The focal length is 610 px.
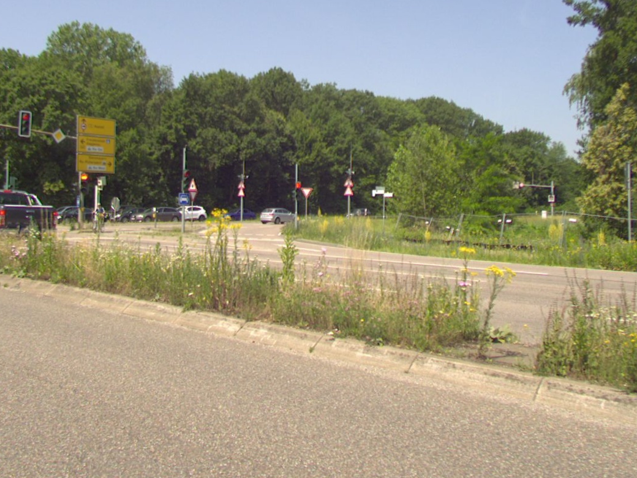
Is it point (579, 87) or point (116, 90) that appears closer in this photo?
point (579, 87)

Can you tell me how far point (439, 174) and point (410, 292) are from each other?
97.4ft

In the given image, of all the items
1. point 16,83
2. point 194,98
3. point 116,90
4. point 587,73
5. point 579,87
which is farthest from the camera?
point 194,98

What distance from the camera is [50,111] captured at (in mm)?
60326

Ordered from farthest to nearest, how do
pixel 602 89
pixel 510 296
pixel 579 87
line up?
1. pixel 579 87
2. pixel 602 89
3. pixel 510 296

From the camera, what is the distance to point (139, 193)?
227 ft

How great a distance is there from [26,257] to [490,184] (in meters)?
39.1

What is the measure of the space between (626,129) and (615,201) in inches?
190

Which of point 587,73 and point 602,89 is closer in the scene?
point 602,89

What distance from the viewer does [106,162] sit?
115 feet

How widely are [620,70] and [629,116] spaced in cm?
372

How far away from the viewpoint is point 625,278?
54.4 ft

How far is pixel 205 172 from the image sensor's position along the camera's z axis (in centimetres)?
7495

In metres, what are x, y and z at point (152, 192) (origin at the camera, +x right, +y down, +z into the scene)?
(-21.09, -5.82, 76.51)

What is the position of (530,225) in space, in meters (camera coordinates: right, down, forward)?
(15.83, -1.08, 46.91)

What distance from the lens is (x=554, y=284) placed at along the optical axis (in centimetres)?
1441

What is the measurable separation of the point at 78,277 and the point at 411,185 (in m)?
33.2

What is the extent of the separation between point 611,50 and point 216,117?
4617 centimetres

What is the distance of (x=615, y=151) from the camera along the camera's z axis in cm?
4233

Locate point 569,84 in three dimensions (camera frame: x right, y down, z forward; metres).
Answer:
(22.10, -13.37, 54.34)

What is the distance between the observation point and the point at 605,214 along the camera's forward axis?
136 ft

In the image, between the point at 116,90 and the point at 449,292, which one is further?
the point at 116,90

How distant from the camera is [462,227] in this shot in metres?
38.3
